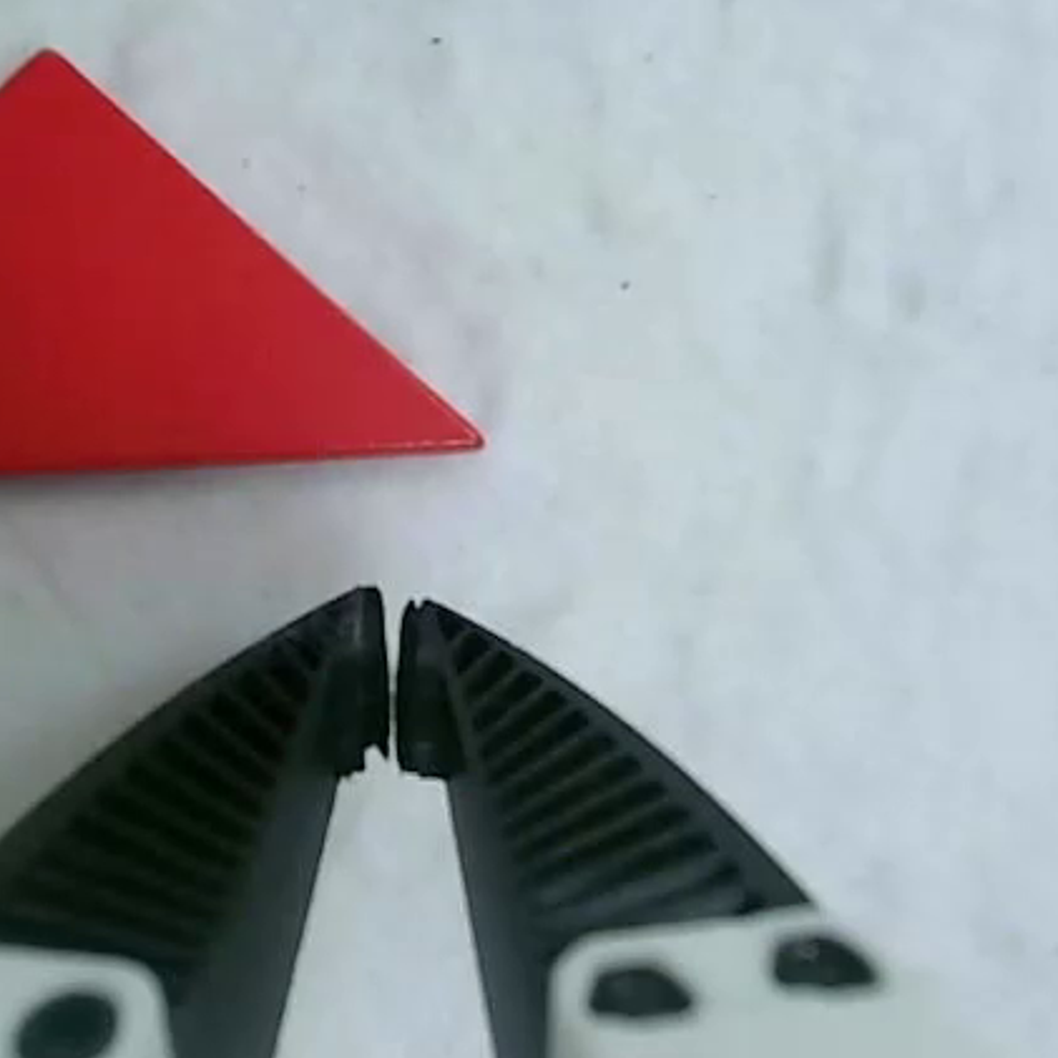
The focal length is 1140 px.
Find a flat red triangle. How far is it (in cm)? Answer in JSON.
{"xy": [51, 310], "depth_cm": 12.9}
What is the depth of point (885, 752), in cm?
14.7
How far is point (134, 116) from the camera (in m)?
0.14
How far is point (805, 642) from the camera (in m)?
0.15
